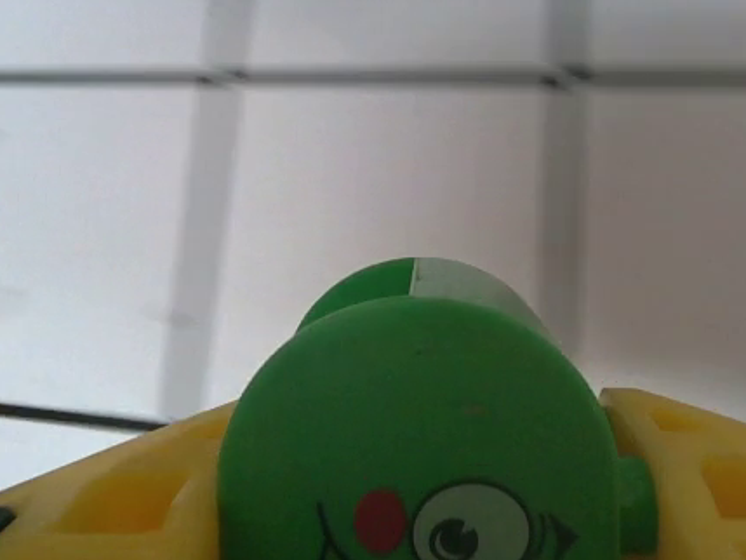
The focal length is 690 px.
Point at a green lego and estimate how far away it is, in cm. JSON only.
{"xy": [419, 444], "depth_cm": 6.1}
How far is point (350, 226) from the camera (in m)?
0.19
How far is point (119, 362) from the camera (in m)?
0.19
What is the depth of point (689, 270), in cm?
16.8
